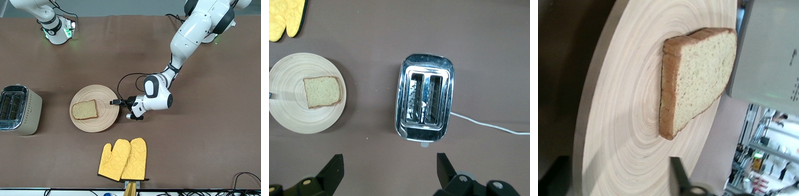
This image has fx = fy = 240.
Question: With depth held fixed, what translation aligns the gripper with the toast seen at x=696, y=80 (m)?
Answer: Shift 0.083m right and 0.058m up.

Question: Distance and direction, both horizontal and vertical, from the gripper's aim to the plate seen at x=638, y=89 (m)?
Answer: 0.014m right and 0.055m up should do it.

Question: remaining end effector advance to the toast seen at x=696, y=80 (m)?
Answer: Around 0.117m forward.

Question: How far should the end effector advance along its axis to be level with the plate seen at x=638, y=89 (m)?
Answer: Around 0.051m to go.

